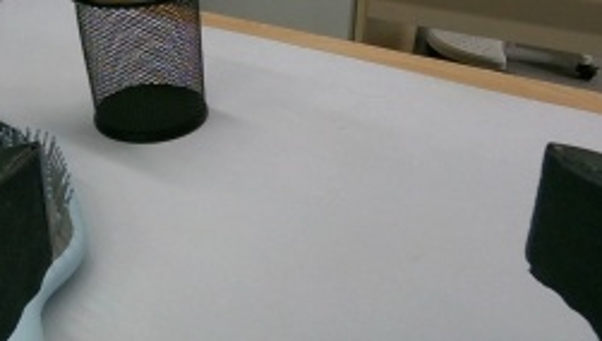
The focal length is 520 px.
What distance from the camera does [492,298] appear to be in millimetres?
244

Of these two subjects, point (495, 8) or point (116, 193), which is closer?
point (116, 193)

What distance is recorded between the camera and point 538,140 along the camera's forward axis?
367mm

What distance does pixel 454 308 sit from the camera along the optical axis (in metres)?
0.238

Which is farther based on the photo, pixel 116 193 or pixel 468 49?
pixel 468 49

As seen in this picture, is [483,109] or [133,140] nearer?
[133,140]

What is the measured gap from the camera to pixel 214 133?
0.356m

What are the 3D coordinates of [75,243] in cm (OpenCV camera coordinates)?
(-10.5, 3.4, 23.5)

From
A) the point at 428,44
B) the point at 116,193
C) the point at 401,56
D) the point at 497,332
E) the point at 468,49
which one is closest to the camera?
the point at 497,332

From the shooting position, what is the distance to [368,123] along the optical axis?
37.7cm

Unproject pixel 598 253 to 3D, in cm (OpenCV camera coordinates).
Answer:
(4.4, 1.2, 8.5)

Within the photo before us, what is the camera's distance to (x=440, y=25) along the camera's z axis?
58.46 inches

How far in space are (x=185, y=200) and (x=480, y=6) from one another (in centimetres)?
132.3

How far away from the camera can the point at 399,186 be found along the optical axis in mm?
314

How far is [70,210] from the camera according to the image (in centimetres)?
24.9

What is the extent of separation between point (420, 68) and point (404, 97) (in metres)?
0.105

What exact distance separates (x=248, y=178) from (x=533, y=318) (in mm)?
160

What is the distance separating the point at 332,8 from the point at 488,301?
144.5cm

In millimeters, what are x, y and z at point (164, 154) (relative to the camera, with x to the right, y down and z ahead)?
(-88, -10, 329)

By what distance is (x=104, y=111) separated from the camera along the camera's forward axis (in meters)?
0.335

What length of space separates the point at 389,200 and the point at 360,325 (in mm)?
92

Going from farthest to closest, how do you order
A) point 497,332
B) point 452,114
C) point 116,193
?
point 452,114, point 116,193, point 497,332

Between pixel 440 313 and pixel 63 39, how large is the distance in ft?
1.473
